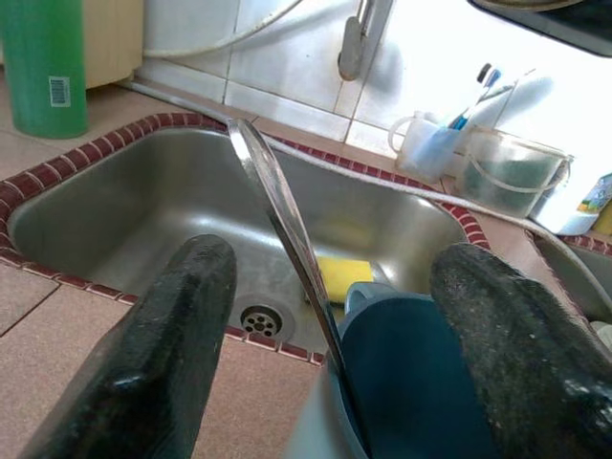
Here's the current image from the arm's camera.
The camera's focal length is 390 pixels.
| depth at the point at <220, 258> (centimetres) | 9.1 |
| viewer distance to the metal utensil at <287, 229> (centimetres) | 6.9 |
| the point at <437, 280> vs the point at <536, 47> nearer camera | point at <437, 280> |
